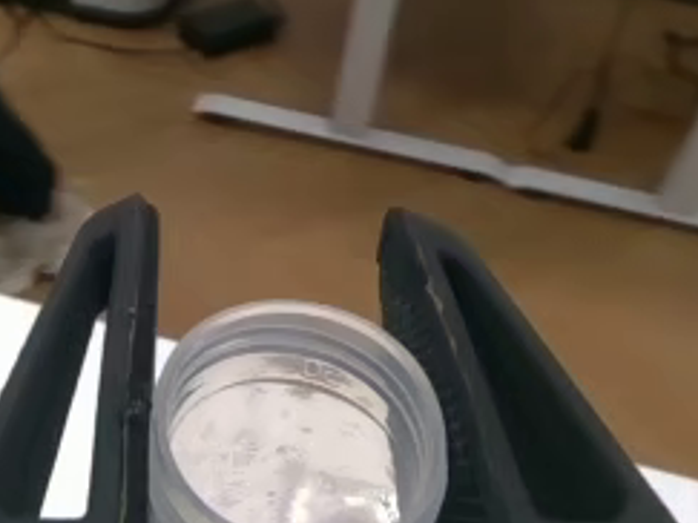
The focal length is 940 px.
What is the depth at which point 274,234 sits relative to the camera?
61.78 inches

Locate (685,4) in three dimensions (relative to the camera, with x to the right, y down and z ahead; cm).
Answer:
(81.0, -63.2, 246.3)

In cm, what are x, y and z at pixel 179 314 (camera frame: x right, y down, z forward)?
(-26.0, 8.1, 139.8)

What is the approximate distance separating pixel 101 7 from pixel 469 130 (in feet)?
2.651

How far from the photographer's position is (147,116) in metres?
1.749

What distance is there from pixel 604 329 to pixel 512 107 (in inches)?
24.30

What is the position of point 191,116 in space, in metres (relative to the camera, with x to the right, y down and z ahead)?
(-0.306, -0.278, 1.772)

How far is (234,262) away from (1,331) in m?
1.080

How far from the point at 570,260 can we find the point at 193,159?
676 mm

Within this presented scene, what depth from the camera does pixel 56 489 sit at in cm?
37.5

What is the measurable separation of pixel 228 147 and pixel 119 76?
0.311 m

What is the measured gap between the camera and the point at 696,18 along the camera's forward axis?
2405mm

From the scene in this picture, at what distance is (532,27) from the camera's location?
7.429ft

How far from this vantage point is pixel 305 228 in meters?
1.596

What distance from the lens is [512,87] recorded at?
204.9 centimetres

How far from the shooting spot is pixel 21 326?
43.1 centimetres

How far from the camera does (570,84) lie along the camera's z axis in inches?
82.42
